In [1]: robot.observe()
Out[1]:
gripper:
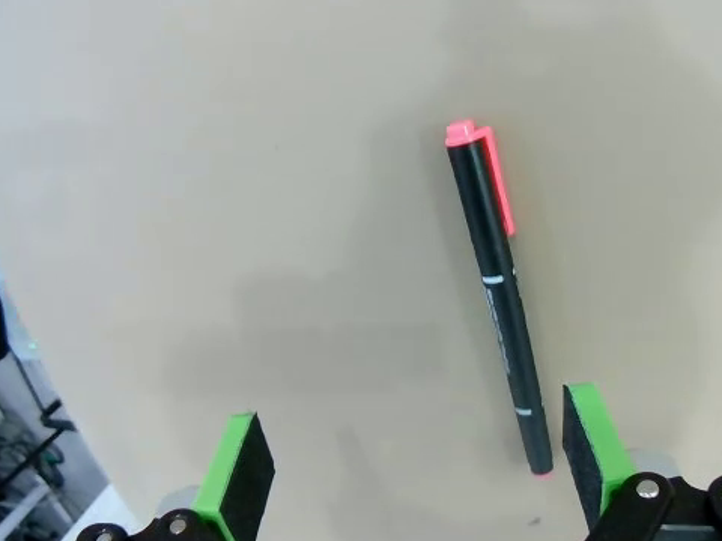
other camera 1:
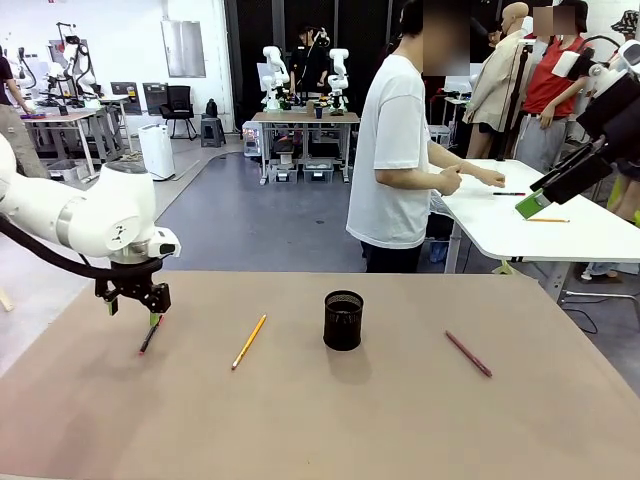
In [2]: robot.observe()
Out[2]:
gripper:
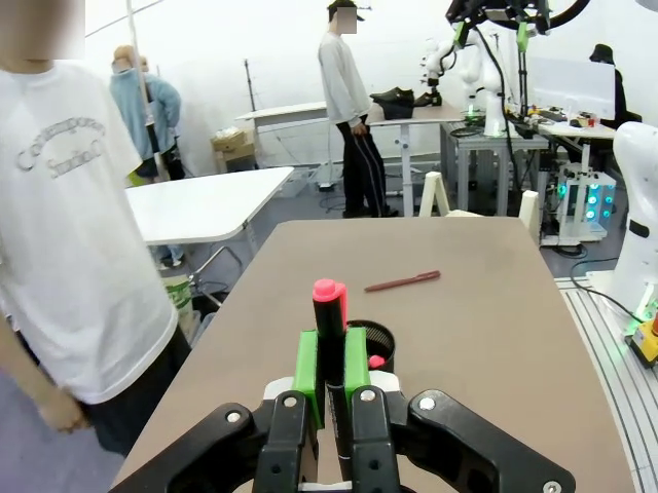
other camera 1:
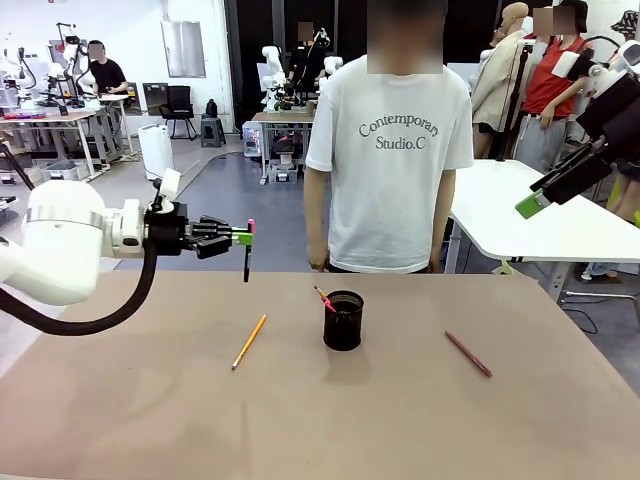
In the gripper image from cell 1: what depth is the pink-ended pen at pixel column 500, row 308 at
approximately 168 millimetres
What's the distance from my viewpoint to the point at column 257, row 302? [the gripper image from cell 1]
approximately 208 millimetres
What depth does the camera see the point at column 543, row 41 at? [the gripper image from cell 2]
approximately 3115 millimetres
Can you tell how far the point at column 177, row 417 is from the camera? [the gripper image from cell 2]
approximately 441 millimetres
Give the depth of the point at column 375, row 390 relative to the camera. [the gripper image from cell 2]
approximately 107 millimetres
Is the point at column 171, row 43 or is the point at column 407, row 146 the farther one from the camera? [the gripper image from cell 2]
the point at column 171, row 43
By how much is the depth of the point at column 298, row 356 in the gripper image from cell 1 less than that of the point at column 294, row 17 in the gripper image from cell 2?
3325 millimetres
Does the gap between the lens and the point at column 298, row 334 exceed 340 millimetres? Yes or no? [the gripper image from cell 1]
no
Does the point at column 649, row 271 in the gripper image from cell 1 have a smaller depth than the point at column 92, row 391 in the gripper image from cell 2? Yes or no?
yes
